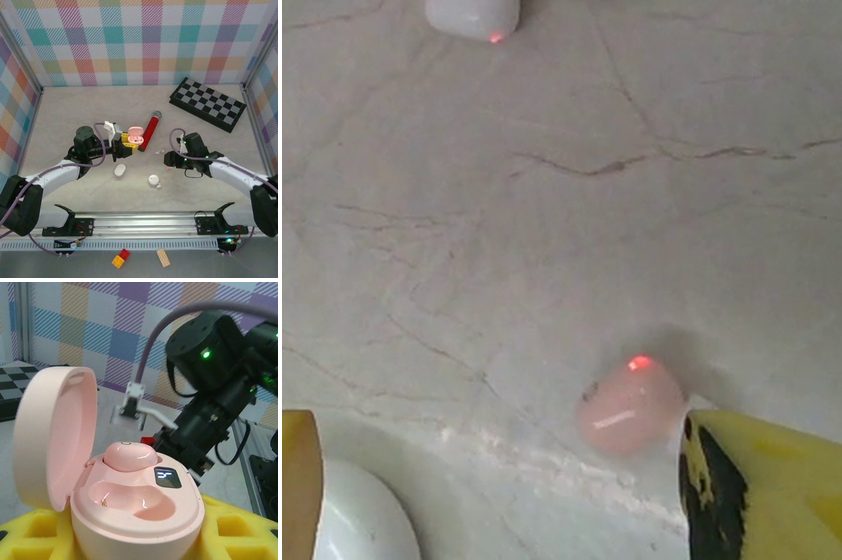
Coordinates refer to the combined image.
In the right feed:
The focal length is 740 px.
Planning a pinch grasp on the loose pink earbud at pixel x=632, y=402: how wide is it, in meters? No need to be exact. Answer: About 0.02 meters across.
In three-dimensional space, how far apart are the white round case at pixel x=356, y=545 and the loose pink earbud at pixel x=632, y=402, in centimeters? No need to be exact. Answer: Best guess: 7 centimeters.
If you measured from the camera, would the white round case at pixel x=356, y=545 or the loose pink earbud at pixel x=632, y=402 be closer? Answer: The loose pink earbud sits closer.
